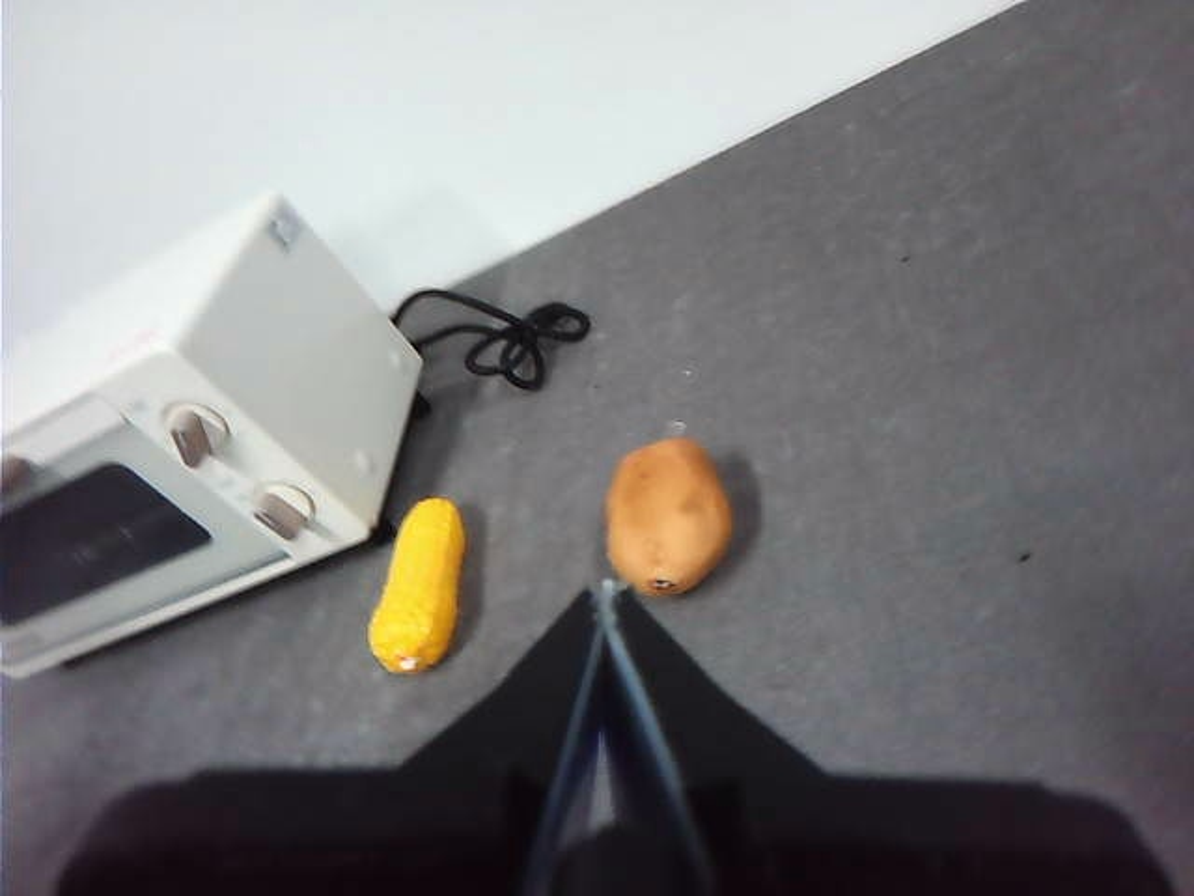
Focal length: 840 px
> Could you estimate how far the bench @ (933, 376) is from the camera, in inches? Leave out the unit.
17.9
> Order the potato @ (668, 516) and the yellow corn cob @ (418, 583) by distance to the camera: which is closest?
potato
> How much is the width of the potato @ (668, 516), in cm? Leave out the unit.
6.4
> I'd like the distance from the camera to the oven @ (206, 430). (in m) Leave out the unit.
0.498
